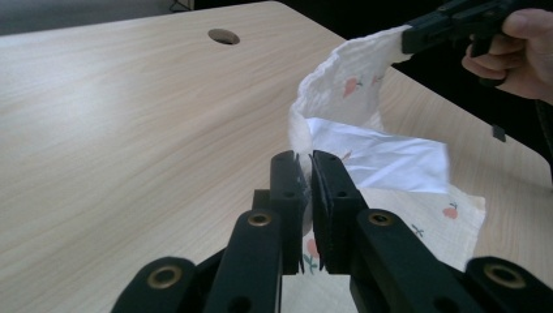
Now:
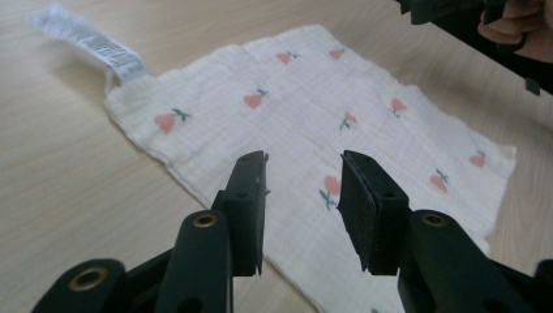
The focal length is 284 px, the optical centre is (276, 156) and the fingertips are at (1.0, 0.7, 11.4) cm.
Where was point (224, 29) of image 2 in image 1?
[216, 91]
